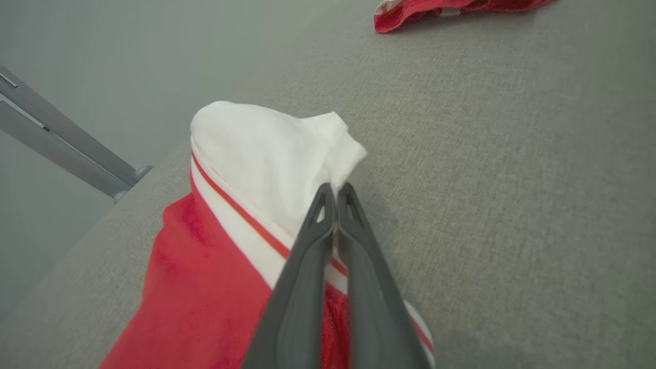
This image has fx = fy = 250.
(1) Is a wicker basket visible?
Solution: no
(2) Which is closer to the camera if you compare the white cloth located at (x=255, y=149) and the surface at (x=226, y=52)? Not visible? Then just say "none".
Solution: white cloth located at (x=255, y=149)
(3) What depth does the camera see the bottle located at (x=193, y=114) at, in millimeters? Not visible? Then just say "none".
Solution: none
